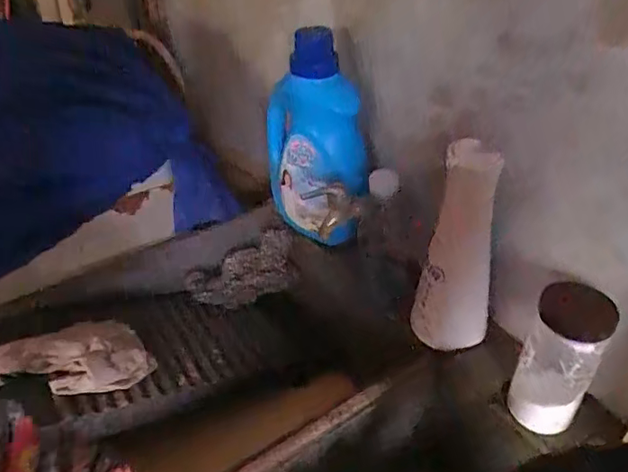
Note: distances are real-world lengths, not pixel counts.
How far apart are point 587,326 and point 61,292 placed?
25.71 inches

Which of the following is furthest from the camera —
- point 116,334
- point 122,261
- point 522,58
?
point 122,261

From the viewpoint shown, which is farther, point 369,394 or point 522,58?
point 369,394

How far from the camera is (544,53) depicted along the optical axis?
48.6cm

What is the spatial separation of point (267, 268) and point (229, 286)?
0.206 ft

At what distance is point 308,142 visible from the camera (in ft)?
2.141

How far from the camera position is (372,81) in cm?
60.8

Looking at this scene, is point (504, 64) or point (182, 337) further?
point (182, 337)

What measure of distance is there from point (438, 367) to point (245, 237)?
36.1 centimetres

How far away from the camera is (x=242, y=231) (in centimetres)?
80.2

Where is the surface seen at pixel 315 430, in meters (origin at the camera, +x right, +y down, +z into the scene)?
(0.001, 0.195, 0.522)

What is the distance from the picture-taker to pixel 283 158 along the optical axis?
68.9cm

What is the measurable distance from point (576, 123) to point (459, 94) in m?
0.117

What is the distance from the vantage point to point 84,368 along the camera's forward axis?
597 mm

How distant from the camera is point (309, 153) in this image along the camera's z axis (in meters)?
0.663

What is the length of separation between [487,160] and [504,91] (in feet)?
0.291

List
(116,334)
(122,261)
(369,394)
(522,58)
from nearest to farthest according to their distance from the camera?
(522,58) → (369,394) → (116,334) → (122,261)

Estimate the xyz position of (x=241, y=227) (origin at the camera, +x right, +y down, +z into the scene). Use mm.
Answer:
(-113, -13, 806)

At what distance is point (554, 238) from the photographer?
589 mm

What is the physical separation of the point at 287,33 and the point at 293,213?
0.904ft

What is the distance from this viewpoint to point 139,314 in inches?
29.47

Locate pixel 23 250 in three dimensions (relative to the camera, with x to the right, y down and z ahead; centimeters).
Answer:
(-37.1, 1.9, 66.4)

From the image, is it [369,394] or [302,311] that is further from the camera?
[302,311]
